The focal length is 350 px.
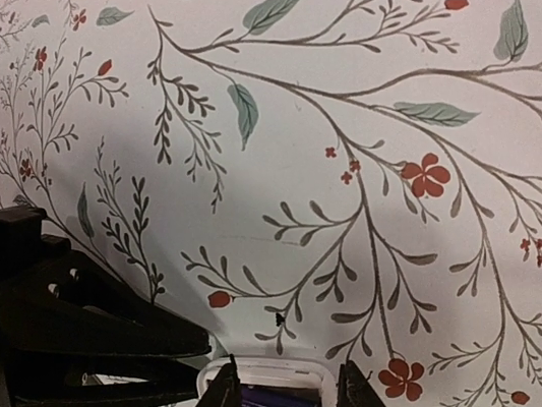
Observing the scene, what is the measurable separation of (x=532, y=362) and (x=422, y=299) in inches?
2.03

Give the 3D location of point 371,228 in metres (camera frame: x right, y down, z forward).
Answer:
(0.034, 0.009, 0.114)

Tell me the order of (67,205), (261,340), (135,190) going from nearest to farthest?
(261,340) → (135,190) → (67,205)

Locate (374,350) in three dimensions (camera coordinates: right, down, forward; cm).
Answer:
(3.7, 5.3, 11.4)

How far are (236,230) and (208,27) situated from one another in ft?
0.291

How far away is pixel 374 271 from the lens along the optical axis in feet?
0.373

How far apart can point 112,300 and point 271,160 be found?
0.305ft

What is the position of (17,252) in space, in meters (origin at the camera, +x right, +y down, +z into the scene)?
(-0.109, 0.022, 0.122)

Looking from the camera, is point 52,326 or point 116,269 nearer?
point 52,326

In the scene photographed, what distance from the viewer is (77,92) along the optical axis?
172 millimetres

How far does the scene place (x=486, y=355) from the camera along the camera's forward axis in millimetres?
98

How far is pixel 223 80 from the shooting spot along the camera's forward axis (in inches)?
5.32

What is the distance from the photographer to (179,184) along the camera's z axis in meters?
0.143

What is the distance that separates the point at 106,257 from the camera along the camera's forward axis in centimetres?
16.2

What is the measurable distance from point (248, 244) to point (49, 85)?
0.171 meters

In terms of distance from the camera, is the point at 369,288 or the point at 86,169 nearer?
the point at 369,288

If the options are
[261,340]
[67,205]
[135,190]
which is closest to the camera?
[261,340]

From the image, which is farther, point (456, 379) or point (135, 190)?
point (135, 190)

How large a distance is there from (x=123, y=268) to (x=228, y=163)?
2.99 inches

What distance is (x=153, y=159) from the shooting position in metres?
0.149

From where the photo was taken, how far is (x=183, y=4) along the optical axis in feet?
0.471

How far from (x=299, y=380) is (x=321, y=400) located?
0.036 feet

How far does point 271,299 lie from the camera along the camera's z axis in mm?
128
